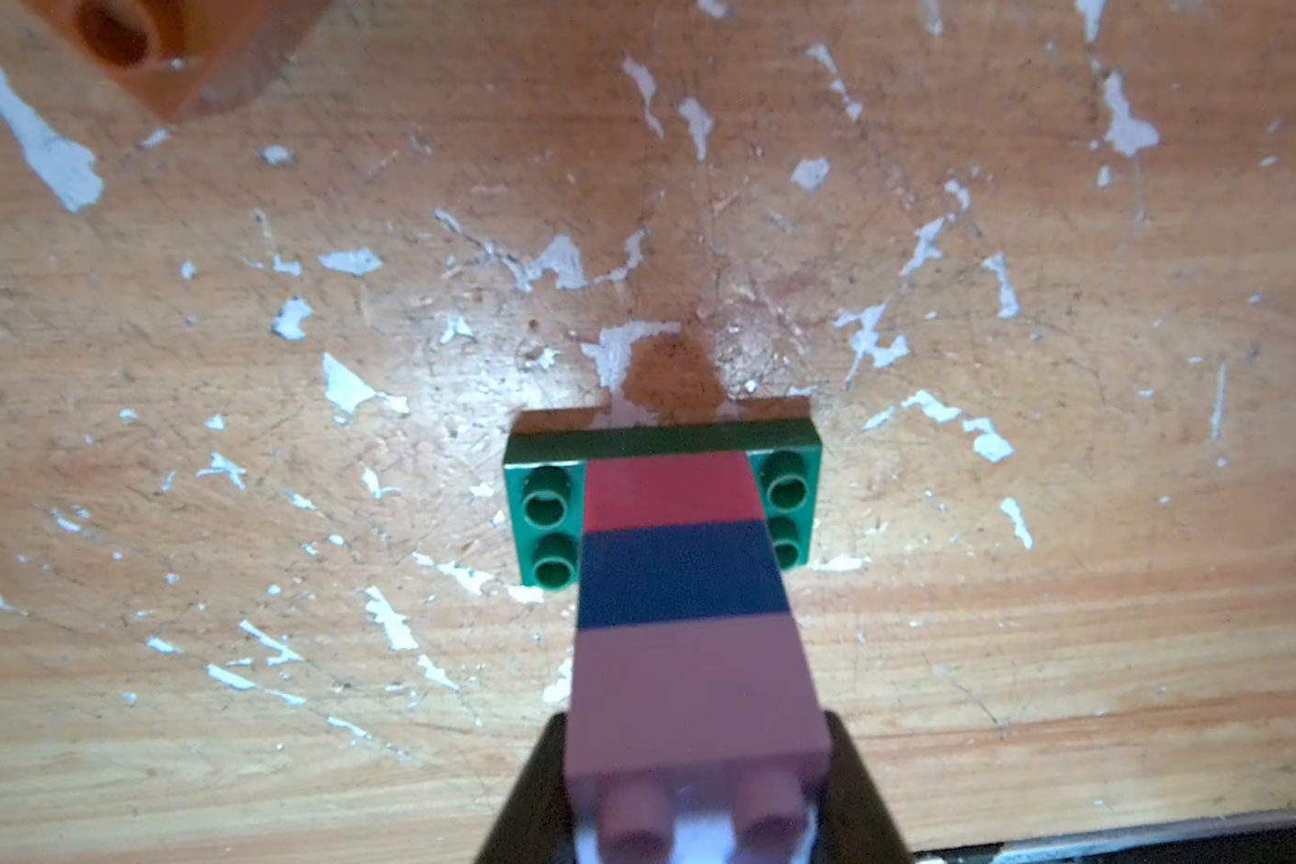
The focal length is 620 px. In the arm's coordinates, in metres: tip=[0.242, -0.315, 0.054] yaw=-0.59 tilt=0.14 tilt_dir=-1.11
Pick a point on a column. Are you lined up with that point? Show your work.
Column: at (678, 568)
Where the gripper would land: (687, 740)
Gap right in the image ≈ 0.001 m
Gap up in the image ≈ 0.021 m
Image right, in the arm's axes = (cos(yaw), sin(yaw)) = (cos(-0.59), sin(-0.59)) = (0.831, -0.556)
Image up, in the arm's axes = (-sin(yaw), cos(yaw)) = (0.556, 0.831)
Move = gap right × image right + gap up × image up = 0.001 × (0.831, -0.556) + 0.021 × (0.556, 0.831) = (0.013, 0.017) m
New position = tip + move = (0.242, -0.315) + (0.013, 0.017) = (0.255, -0.298) m
Length of the move = √(0.013² + 0.017²) = 0.021 m
Lined up (within 0.02 m)? 0.021 ≥ 0.02, so no
